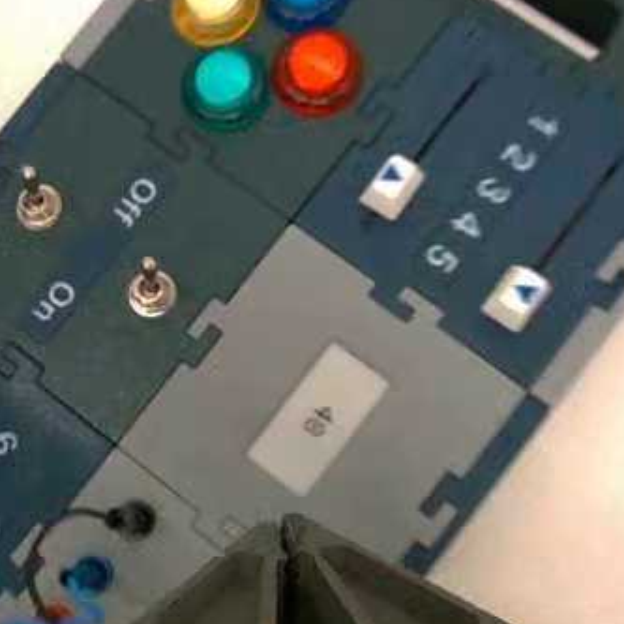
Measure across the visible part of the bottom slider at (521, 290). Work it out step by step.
True size ≈ 1.9 cm
Edges: (498, 322), (535, 272)
Size in pixels = √((535 - 498)² + (322 - 272)²) = 62 px
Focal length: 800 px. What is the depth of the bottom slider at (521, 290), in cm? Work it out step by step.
Depth = focal length × true size / size in pixels = 800 × 1.9 / 62 = 24.5 cm
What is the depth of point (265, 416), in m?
0.272
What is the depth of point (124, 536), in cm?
26.8
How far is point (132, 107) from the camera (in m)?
0.291
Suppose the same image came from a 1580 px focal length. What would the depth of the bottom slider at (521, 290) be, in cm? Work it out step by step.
Depth = focal length × true size / size in pixels = 1580 × 1.9 / 62 = 48.4 cm
